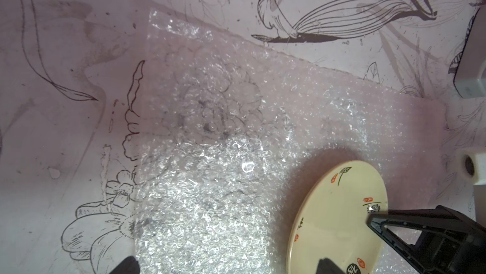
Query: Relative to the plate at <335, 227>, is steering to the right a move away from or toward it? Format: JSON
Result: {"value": "toward"}
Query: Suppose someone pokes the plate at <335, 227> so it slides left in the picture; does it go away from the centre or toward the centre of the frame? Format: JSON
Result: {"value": "toward the centre"}
